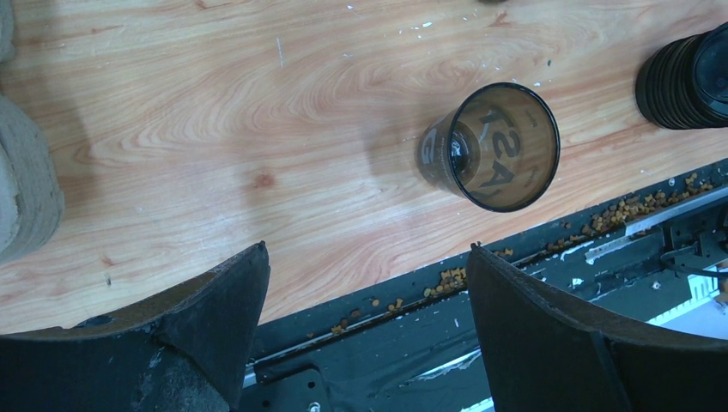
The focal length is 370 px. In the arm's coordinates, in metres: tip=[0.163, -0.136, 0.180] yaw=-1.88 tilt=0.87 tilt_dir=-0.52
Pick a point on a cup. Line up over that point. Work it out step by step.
Cup: at (488, 148)
Going straight down, the gripper lands at: (317, 219)
Gap right in the image ≈ 0.145 m
Gap up in the image ≈ 0.064 m
Image right, in the arm's axes = (cos(yaw), sin(yaw)) = (cos(-1.88), sin(-1.88)) = (-0.304, -0.953)
Image up, in the arm's axes = (-sin(yaw), cos(yaw)) = (0.953, -0.304)
Move = gap right * image right + gap up * image up = 0.145 * (-0.304, -0.953) + 0.064 * (0.953, -0.304) = (0.017, -0.158) m
Target = tip + move = (0.163, -0.136) + (0.017, -0.158) = (0.180, -0.294) m
Distance to move = sqrt(0.017^2 + (-0.158)^2) = 0.159 m
Lined up already (within 0.02 m)? 0.159 >= 0.02, so no
